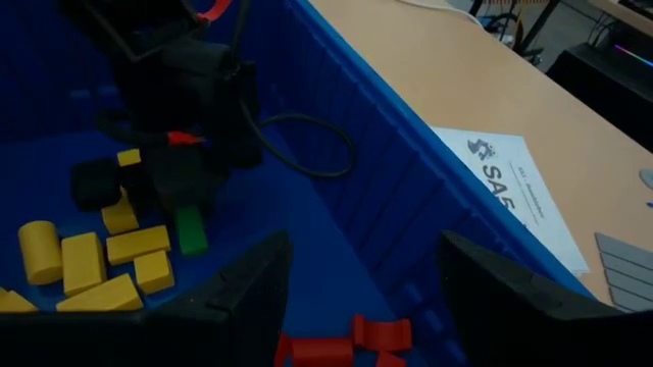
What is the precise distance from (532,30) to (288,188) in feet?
8.060

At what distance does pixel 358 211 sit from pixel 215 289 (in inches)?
13.08

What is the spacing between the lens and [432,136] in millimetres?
283

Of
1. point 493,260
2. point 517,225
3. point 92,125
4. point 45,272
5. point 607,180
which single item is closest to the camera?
point 493,260

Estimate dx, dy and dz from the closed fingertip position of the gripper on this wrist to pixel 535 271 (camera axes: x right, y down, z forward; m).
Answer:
(0.130, 0.042, 0.116)

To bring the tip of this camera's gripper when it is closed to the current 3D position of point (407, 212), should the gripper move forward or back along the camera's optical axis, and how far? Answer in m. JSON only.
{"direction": "forward", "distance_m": 0.206}

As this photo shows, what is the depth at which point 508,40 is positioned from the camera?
2.228 meters

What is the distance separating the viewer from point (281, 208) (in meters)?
0.447

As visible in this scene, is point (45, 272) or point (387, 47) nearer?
point (45, 272)

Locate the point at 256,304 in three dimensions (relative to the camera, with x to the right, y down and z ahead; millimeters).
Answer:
(-15, 25, 69)

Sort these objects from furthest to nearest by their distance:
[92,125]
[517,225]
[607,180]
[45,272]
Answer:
[607,180], [92,125], [45,272], [517,225]

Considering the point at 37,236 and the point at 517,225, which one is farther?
the point at 37,236

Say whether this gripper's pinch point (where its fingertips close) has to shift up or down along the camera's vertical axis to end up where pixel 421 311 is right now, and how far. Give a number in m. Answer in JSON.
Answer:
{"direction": "down", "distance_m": 0.114}

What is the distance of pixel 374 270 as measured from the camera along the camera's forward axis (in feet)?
1.309

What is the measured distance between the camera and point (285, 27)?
16.46 inches

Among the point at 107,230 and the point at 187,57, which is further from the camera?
the point at 107,230

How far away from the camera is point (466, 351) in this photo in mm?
82

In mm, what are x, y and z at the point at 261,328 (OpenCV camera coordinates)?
(-15, 32, 74)

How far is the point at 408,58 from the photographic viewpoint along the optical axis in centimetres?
76.7

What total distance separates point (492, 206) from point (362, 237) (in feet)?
0.589

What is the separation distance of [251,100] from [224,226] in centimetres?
18.9

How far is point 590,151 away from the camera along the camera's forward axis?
70.8 cm

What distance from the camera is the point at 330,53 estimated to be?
13.94 inches

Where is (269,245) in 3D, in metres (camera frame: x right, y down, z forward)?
(-0.016, 0.017, 0.090)

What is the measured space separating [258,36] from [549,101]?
0.716 meters

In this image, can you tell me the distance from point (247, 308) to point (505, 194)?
1.857 ft

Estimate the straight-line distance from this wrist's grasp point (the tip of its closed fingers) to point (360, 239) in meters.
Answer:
0.302
